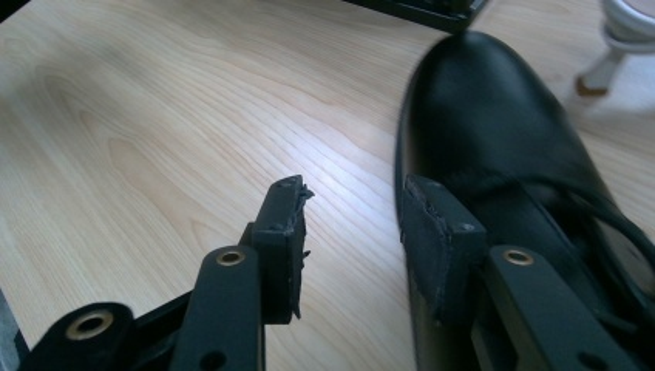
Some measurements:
### Who's farther from the camera here, the surface at x=215, y=262 or the surface at x=132, y=254?
The surface at x=132, y=254.

### Who's farther from the camera here, the surface at x=175, y=319 or the surface at x=302, y=334?
The surface at x=302, y=334.

### Who's farther from the camera here, the surface at x=354, y=342 or the surface at x=19, y=223?
The surface at x=19, y=223.

